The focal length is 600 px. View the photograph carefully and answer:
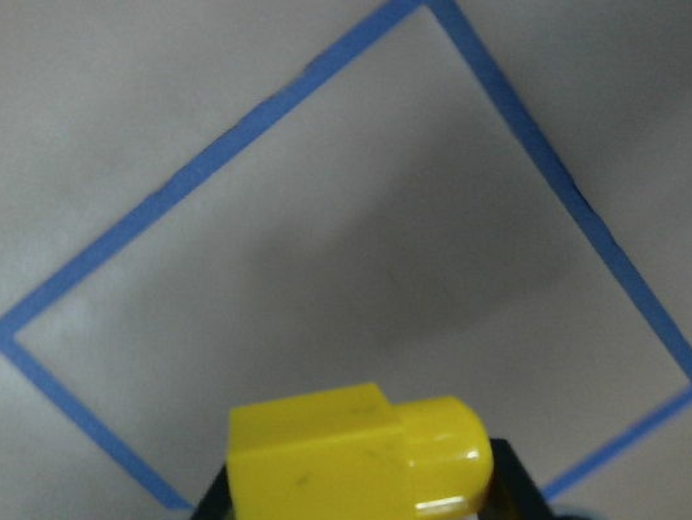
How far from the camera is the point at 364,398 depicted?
0.136 m

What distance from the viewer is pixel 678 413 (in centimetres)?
30.3

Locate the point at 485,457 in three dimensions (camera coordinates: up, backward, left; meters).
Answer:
(-0.044, -0.136, -0.031)

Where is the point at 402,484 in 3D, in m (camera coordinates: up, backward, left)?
(-0.046, -0.125, -0.012)

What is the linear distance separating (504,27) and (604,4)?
4.2 centimetres

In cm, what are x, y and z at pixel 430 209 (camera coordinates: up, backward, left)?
(2.2, -26.5, -3.7)

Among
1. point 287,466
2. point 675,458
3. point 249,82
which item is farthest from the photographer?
point 675,458

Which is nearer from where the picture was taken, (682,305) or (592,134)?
(592,134)

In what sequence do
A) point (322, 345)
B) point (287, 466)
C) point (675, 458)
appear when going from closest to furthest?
point (287, 466)
point (322, 345)
point (675, 458)

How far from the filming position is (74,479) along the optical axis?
0.283 meters

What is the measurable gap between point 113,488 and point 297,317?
12.4 centimetres

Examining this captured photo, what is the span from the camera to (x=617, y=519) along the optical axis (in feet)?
1.038

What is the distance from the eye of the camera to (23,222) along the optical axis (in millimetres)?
251

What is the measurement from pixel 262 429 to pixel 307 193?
0.472 ft

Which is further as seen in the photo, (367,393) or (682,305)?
(682,305)

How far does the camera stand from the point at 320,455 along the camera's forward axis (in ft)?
0.400

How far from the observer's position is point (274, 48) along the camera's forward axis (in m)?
0.243

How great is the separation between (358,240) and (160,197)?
87 mm

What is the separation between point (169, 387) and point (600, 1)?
25.0cm

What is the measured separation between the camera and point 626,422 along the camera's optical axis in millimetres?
302

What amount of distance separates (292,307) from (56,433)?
0.126m

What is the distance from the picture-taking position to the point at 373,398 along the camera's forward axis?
0.446 feet

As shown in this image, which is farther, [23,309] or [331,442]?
[23,309]
